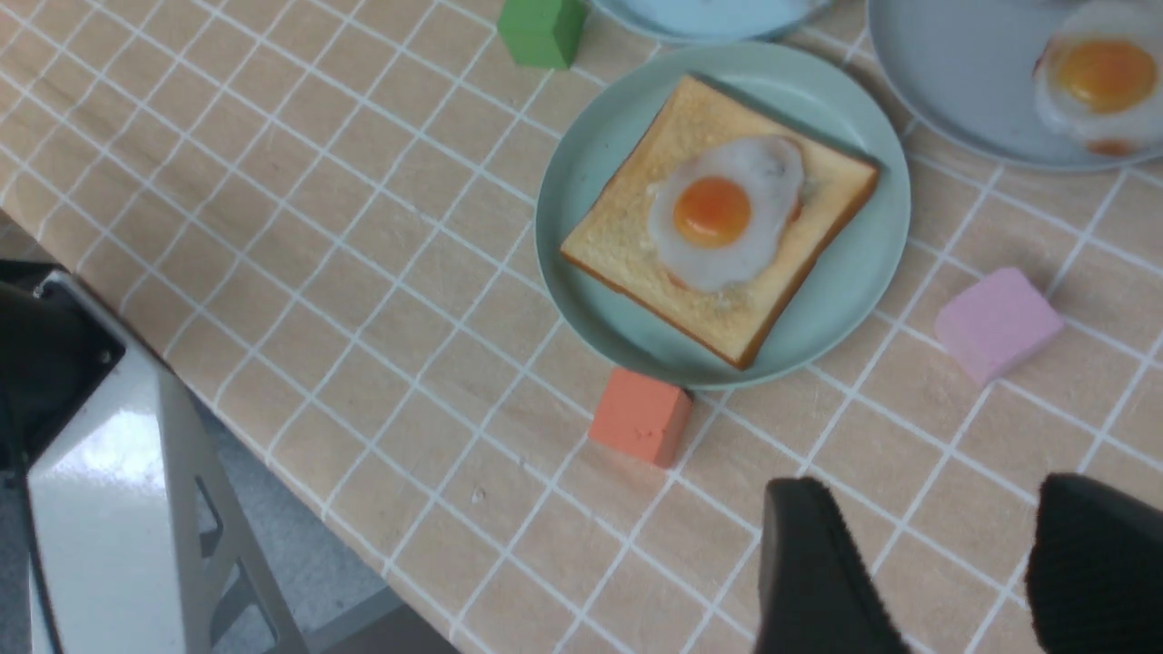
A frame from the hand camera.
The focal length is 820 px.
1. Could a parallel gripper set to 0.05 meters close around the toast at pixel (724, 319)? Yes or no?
No
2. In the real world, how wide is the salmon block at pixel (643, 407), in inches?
1.6 inches
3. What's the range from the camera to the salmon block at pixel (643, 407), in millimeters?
378 millimeters
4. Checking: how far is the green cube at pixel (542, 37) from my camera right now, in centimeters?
45.6 centimeters
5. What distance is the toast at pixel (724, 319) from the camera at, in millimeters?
396 millimeters
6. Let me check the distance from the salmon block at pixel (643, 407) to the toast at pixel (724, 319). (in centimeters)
6.0 centimeters
